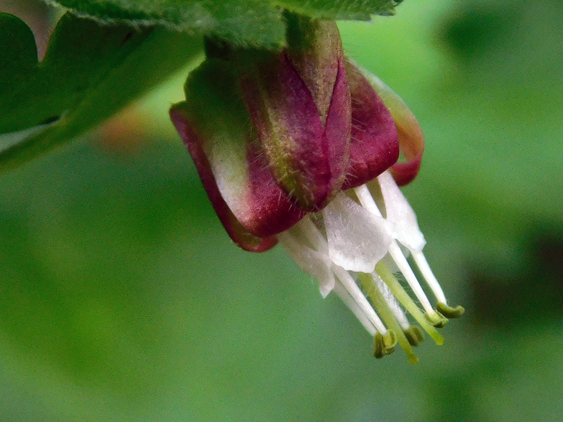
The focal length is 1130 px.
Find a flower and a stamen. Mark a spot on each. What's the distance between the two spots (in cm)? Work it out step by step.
Flower: pixel (315, 173), depth ≈ 4.0 cm
Stamen: pixel (395, 250), depth ≈ 4.5 cm
Offset in the image plane ≈ 0.4 cm
Depth offset = 4.5 − 4.0 = 0.5 cm
Total distance = √(offset in the image plane² + depth offset²) = √(0.4² + 0.5²) = 0.6 cm
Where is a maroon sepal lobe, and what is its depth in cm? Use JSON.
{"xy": [303, 119], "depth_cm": 4.0}
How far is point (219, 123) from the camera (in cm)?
4.2
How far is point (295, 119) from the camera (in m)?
0.04
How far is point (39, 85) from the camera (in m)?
0.04
